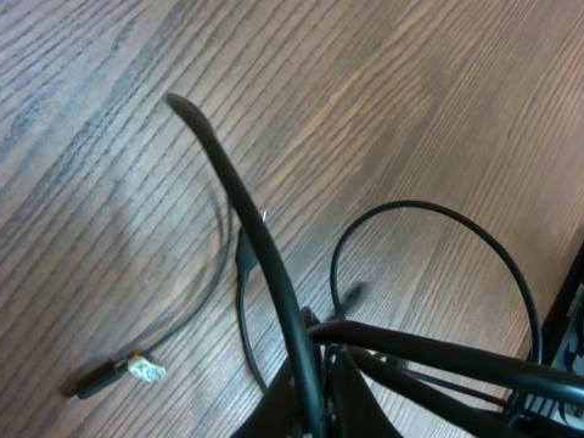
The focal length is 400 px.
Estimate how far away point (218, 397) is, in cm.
26.5
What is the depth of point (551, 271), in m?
0.468
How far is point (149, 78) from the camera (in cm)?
23.3
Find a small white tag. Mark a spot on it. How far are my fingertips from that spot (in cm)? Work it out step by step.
Where the fingertips would meet: pixel (320, 359), depth ≈ 9.5 cm
Small white tag: pixel (149, 371), depth ≈ 23.7 cm
Ahead = object depth − fingertip depth = 23.7 − 9.5 = 14.2 cm
Right of the fingertips ≈ -10.5 cm
Down from the fingertips ≈ 5.8 cm
Distance = √(ahead² + right² + down²) = √(14.2² + (-10.5)² + 5.8²) = 18.6 cm
